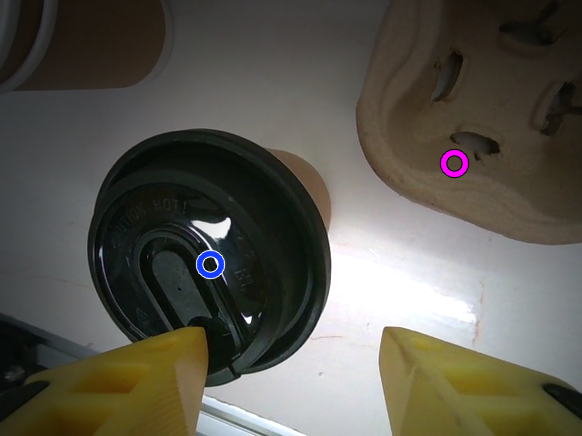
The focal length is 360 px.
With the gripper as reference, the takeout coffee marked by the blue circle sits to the left.
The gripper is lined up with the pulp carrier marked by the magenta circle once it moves 6.3 centimetres to the right and 2.9 centimetres up.
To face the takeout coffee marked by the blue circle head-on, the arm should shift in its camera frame up.
